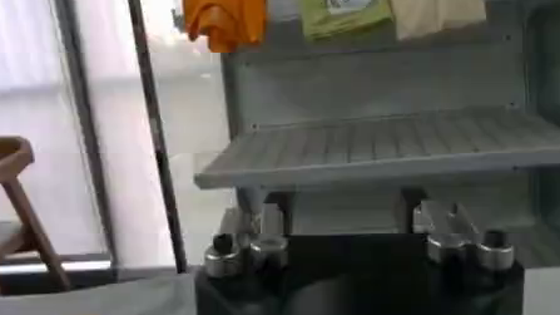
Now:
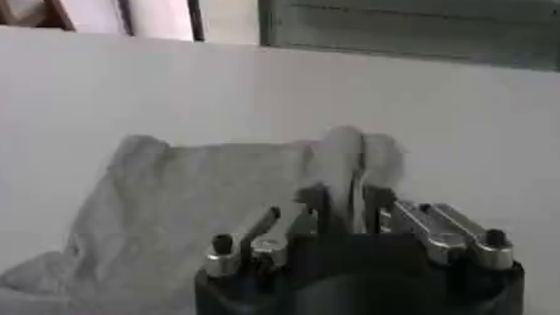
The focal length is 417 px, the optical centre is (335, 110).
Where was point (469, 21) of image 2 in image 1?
[439, 189]
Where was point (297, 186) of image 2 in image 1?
out of view
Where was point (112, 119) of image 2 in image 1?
out of view
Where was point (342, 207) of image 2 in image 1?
out of view
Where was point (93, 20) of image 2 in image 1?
[73, 236]
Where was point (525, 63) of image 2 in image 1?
[503, 219]
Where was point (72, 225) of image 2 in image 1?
out of view
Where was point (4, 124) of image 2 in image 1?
out of view
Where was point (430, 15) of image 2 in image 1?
[402, 188]
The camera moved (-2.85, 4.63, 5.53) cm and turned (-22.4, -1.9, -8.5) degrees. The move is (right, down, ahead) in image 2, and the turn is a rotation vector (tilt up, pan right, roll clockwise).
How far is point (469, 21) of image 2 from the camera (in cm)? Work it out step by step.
Match in image 1: (439, 189)
Lens distortion: small
With the camera's turn undone = (439, 189) rotated by (22.4, 1.9, 8.5) degrees = (453, 40)
Shift in y = 40 − 21 = 19 px
Pixels from centre = 40 − 110 = -70 px
Depth = (focal length × move down − pixels from centre × move ahead) / shift = (417 × 4.63 − (-70) × 5.53) / 19 = (1930.71 − (-387.1)) / 19 = 2317.81 / 19 = 122.0 cm
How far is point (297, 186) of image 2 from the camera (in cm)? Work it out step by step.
Match in image 1: out of view, so can't triangulate
Estimated depth ≈ 23.4 cm
